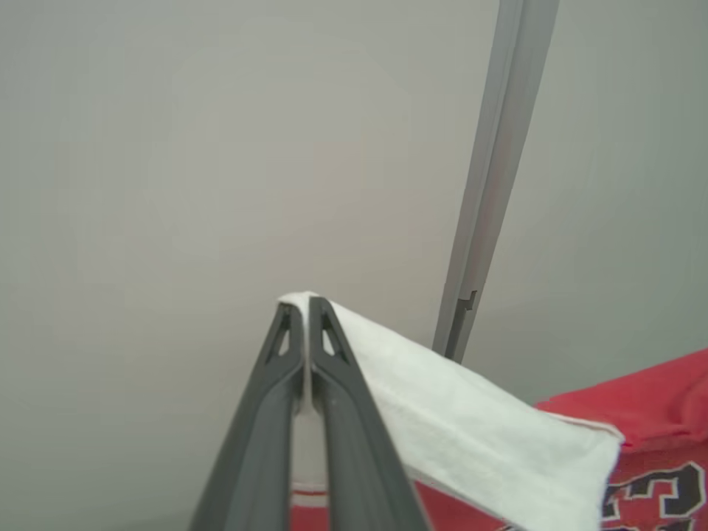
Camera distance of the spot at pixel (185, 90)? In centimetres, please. ~28.9 centimetres
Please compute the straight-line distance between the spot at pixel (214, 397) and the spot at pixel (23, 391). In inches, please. ~8.2 inches
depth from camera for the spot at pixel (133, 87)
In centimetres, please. ~27.2 centimetres
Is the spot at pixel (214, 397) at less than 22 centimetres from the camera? no
